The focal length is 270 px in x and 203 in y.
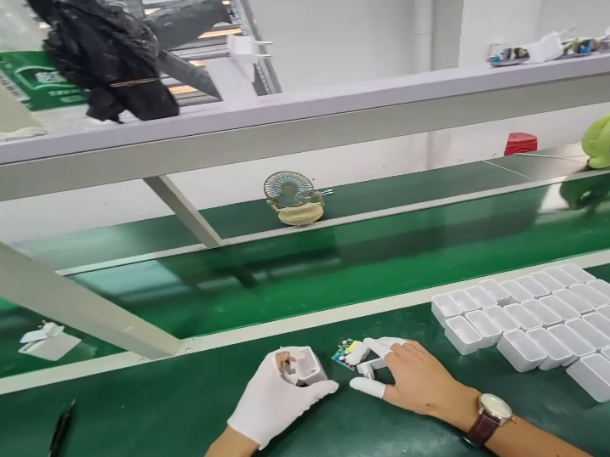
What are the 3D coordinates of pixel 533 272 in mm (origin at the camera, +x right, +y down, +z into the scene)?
(435, 110, 421)

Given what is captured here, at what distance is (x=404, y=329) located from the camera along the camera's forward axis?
1.431ft

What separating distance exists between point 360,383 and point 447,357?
164mm

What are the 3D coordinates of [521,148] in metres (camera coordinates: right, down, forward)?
(1.772, -0.885, 1.959)

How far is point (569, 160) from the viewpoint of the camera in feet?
3.492

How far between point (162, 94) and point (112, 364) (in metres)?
0.594

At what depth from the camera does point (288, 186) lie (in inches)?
34.93

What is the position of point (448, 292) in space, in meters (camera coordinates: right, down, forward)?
(0.260, 0.157, 0.432)

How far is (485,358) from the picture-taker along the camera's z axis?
13.66 inches

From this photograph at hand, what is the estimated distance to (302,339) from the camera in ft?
1.605

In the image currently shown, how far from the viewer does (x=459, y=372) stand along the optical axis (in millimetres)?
344

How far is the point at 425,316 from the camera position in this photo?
446mm

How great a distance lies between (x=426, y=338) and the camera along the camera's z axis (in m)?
0.406

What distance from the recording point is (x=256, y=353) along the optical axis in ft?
1.604

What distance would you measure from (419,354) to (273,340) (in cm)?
28.8
